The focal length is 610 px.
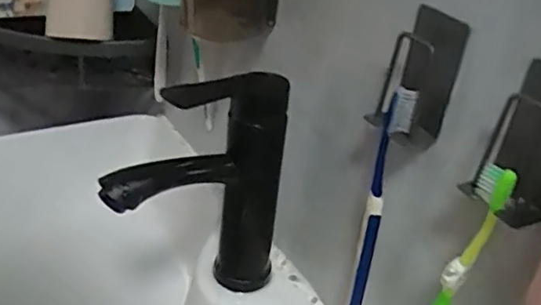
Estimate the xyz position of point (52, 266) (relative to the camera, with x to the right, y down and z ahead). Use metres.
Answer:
(-0.230, 0.120, 0.644)

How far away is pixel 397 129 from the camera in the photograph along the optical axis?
0.365 m

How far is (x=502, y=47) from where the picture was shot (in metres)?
0.315

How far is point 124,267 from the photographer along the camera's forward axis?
0.670m

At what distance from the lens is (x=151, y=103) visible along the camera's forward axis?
722mm

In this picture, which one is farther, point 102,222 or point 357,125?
point 102,222

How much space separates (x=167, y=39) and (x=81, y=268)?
0.858ft

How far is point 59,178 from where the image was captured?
0.691m

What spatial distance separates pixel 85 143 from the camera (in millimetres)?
714

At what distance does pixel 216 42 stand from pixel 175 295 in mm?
281

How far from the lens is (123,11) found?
0.748 m

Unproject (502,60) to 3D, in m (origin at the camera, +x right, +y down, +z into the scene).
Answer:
(0.122, -0.048, 0.321)

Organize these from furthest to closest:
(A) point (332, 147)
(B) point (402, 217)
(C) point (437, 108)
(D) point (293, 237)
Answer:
(D) point (293, 237) → (A) point (332, 147) → (B) point (402, 217) → (C) point (437, 108)

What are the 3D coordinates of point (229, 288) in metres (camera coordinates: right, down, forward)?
(-0.035, 0.115, 0.518)

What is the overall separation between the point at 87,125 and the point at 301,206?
1.027ft

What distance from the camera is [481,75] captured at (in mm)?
339

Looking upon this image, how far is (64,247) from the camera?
26.07 inches

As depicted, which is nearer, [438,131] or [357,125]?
[438,131]

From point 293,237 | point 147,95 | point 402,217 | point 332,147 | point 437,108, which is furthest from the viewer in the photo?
point 147,95

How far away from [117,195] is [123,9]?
1.304 ft

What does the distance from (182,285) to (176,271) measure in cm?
1.8

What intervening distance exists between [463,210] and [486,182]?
0.074 meters
